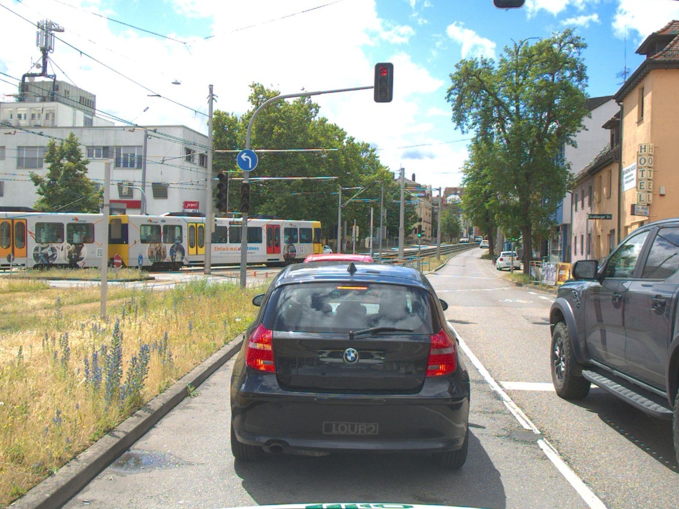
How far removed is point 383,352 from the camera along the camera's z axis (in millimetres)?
4424

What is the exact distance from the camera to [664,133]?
2687 centimetres

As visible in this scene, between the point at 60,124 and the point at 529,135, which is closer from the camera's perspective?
the point at 529,135

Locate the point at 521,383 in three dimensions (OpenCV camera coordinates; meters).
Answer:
(2.20, 1.49, 8.35)

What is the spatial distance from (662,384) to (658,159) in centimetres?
2409

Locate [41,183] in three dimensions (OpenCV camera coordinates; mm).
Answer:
(-26337, -5947, 60004)

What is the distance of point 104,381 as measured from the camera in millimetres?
5992

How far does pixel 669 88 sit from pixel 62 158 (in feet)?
169

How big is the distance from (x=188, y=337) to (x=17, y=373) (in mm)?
3348

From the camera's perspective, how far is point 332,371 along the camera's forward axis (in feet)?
14.1

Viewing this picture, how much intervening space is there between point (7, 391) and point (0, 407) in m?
0.66

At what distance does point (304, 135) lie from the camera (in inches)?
3032

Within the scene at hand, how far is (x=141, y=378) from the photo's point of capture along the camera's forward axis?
20.2 feet

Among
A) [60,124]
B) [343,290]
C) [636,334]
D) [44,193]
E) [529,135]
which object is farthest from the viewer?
[60,124]

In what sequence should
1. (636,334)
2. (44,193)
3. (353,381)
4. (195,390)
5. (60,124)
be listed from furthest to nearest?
(60,124)
(44,193)
(195,390)
(636,334)
(353,381)

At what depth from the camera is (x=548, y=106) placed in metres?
36.6

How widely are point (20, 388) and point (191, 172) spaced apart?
2599 inches

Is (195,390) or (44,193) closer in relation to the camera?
(195,390)

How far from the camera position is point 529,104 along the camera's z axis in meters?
34.9

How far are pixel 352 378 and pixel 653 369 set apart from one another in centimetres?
267

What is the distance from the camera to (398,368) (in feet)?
14.4

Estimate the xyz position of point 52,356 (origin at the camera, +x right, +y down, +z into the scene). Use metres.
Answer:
(-3.56, 1.22, 8.43)

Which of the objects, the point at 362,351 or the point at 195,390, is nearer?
the point at 362,351
